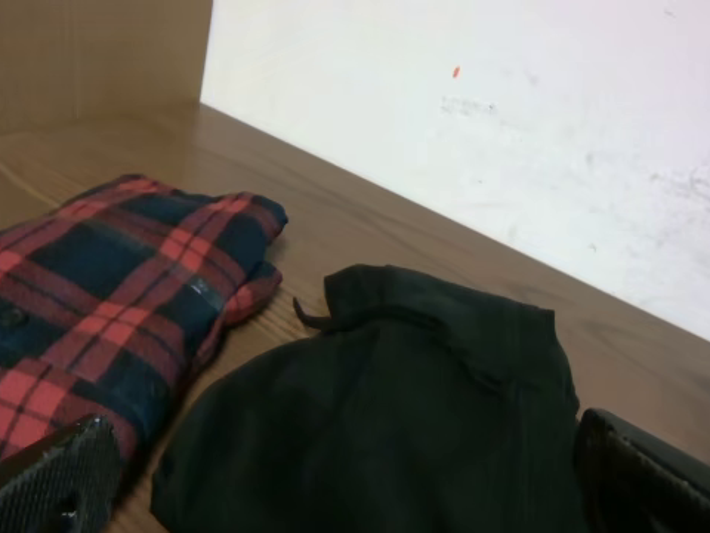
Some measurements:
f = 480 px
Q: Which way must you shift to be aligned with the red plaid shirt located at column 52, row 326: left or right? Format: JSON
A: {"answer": "left"}
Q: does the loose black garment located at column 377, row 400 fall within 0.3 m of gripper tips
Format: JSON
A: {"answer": true}
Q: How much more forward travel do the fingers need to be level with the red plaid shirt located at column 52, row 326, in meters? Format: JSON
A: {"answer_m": 0.130}
